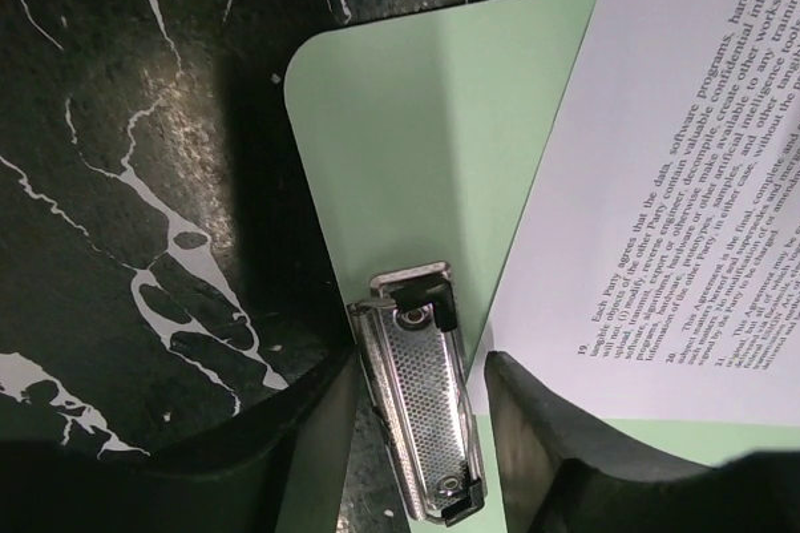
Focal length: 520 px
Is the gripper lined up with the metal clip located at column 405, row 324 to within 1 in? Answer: yes
